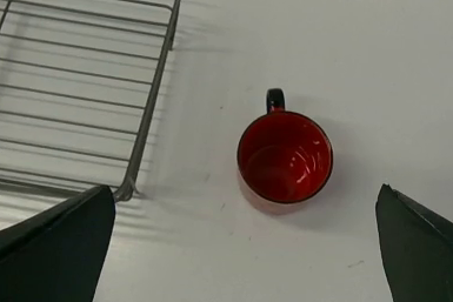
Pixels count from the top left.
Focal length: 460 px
Query: How far are the tips of the gripper jaws from the red mug at pixel (284, 158) in centimeters? Answer in JSON.
Result: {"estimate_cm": 35.5}
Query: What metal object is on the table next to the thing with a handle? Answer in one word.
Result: Rack
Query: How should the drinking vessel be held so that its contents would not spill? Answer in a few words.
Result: Keep it upright, opening up
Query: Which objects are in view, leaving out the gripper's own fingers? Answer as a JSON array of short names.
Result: ["mug", "wire rack", "white surface"]
